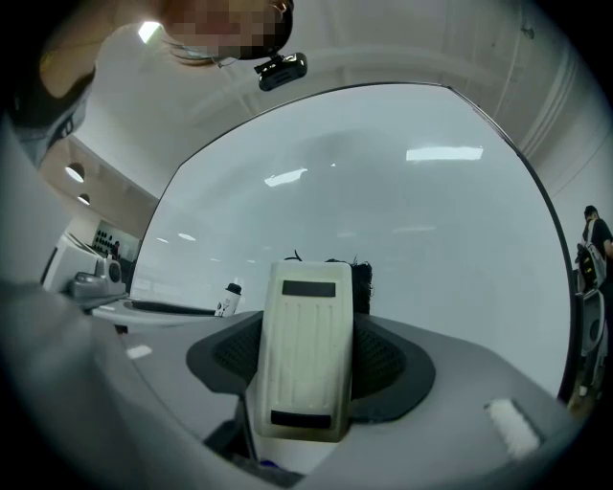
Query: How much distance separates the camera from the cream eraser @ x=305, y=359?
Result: Roughly 0.069 metres from the viewpoint.
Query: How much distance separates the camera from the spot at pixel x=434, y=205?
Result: Roughly 0.120 metres from the viewpoint.
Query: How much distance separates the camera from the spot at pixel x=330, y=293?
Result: Roughly 0.085 metres from the viewpoint.
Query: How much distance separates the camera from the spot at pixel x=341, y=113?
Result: Roughly 0.244 metres from the viewpoint.
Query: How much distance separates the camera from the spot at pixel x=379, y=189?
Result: Roughly 0.151 metres from the viewpoint.
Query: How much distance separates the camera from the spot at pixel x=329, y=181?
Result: Roughly 0.180 metres from the viewpoint.
